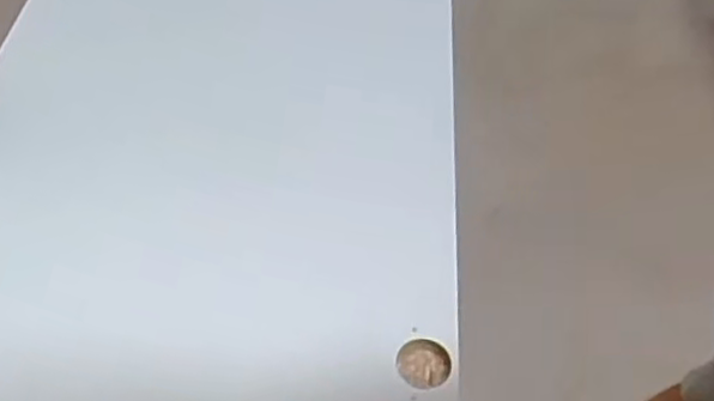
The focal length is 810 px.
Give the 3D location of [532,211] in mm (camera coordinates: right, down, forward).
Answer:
(439, 24, 2092)

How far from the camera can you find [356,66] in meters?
1.343

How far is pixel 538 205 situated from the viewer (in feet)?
6.877

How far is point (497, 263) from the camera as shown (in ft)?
6.906

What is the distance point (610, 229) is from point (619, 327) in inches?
9.98

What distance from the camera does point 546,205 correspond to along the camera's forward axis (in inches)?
82.86

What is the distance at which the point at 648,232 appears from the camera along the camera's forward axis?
2.070 meters

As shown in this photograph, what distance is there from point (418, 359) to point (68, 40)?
690mm

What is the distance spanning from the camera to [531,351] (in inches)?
83.62

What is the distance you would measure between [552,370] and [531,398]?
0.291 ft

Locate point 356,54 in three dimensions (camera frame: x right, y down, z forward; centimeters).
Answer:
(-0.2, -24.1, 132.4)

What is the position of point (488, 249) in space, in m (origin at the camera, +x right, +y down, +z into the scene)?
(0.328, 0.121, 2.096)

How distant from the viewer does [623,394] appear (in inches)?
85.50

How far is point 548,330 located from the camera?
213.2cm

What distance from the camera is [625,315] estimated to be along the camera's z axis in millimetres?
2136

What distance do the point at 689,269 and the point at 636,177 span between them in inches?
10.73

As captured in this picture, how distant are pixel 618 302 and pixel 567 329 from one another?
0.147 meters

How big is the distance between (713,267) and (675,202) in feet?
0.637
